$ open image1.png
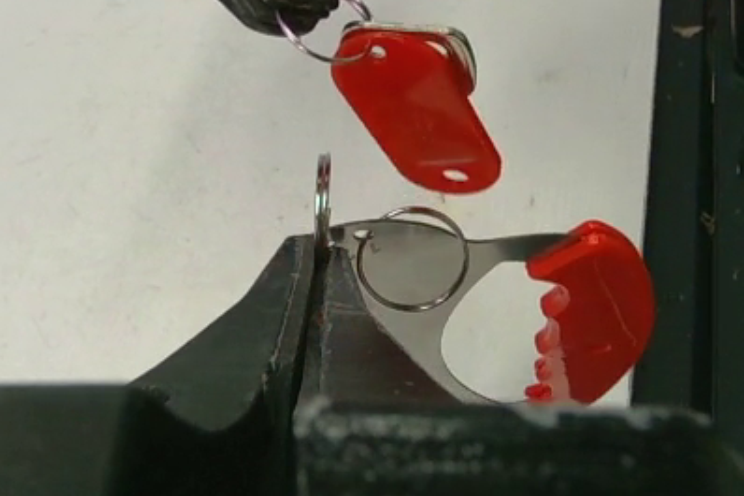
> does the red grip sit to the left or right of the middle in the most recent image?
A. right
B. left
A
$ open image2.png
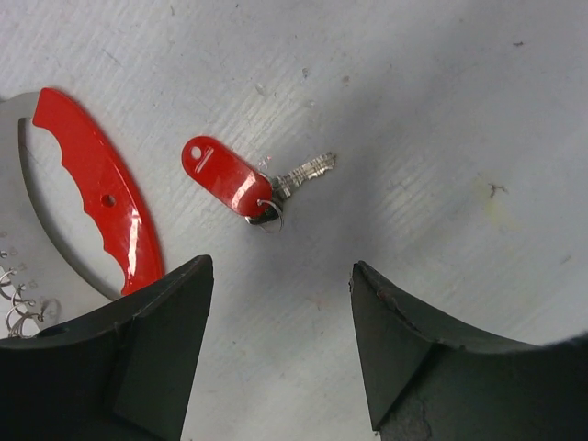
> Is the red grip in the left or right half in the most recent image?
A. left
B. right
A
